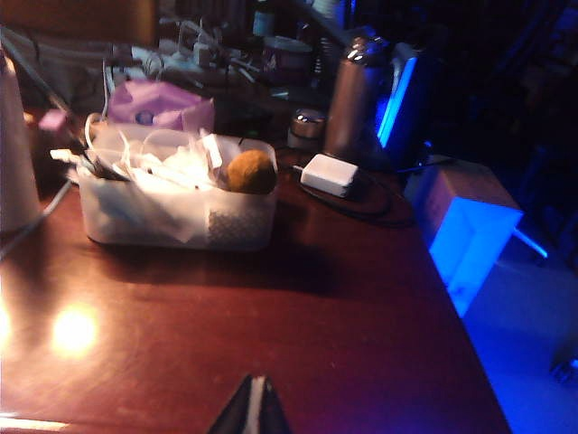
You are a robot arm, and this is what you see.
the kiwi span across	5.8 cm
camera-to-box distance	47.2 cm
